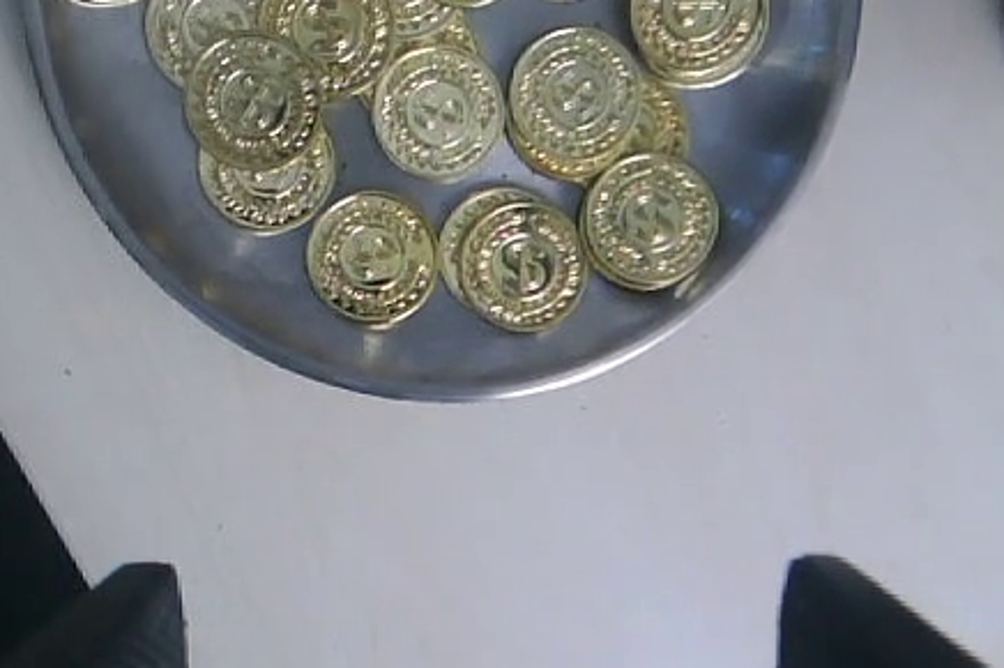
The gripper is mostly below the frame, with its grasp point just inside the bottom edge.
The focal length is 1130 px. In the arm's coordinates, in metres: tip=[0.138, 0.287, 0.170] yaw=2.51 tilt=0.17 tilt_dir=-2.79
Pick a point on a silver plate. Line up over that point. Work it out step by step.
Silver plate: at (434, 372)
Where the gripper would land: (404, 308)
Offset right in the picture: about 0.008 m
Offset up in the picture: about -0.015 m
Picture right, in the arm's axes = (cos(yaw), sin(yaw)) = (cos(2.51), sin(2.51)) = (-0.807, 0.590)
Picture up, in the arm's axes = (-sin(yaw), cos(yaw)) = (-0.590, -0.807)
Move = offset right * picture right + offset up * picture up = 0.008 * (-0.807, 0.590) + (-0.015) * (-0.590, -0.807) = (0.002, 0.017) m
Goal = tip + move = (0.138, 0.287) + (0.002, 0.017) = (0.140, 0.304) m
Distance to move = sqrt(0.002^2 + 0.017^2) = 0.017 m
Lined up before moving (within 0.02 m)? 0.017 < 0.02, so yes
